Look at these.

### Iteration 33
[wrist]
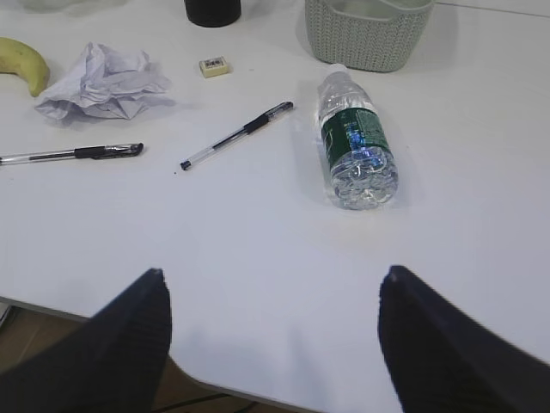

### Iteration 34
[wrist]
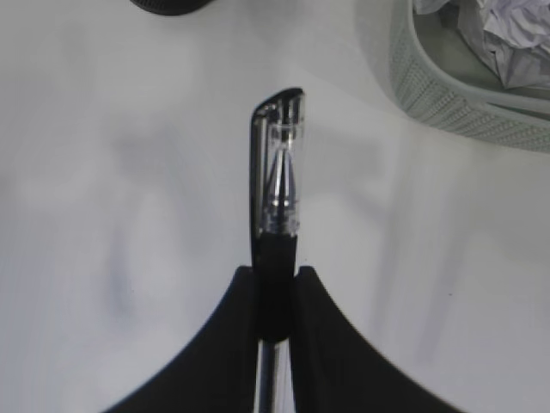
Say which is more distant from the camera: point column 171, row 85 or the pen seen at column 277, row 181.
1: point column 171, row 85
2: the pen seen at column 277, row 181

1

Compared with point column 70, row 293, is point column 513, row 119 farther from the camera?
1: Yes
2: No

2

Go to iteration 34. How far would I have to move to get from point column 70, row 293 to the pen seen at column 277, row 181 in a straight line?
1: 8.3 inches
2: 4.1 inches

1

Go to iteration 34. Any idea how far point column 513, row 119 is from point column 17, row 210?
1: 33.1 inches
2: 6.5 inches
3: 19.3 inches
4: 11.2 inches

4

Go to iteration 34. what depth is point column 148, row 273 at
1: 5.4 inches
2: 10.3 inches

2

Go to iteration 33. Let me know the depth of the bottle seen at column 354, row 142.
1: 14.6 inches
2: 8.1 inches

1

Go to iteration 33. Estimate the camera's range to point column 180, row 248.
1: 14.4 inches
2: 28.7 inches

1

